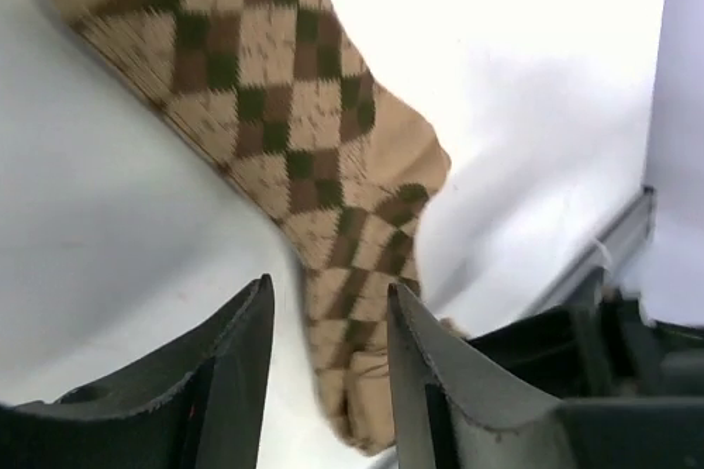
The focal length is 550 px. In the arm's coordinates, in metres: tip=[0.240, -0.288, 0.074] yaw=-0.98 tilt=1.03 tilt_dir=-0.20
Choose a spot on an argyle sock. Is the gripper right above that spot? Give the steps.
Argyle sock: pixel (214, 20)
Going straight down, the gripper lands at: (192, 249)
Gap right in the image ≈ 0.004 m
Gap up in the image ≈ 0.074 m
Image right, in the arm's axes = (cos(yaw), sin(yaw)) = (cos(-0.98), sin(-0.98)) = (0.557, -0.830)
Image up, in the arm's axes = (-sin(yaw), cos(yaw)) = (0.830, 0.557)
Move = gap right * image right + gap up * image up = 0.004 * (0.557, -0.830) + 0.074 * (0.830, 0.557) = (0.064, 0.038) m
Goal = tip + move = (0.240, -0.288) + (0.064, 0.038) = (0.304, -0.250) m
Distance to move = sqrt(0.064^2 + 0.038^2) = 0.074 m
Lined up (within 0.02 m)? 0.074 >= 0.02, so no
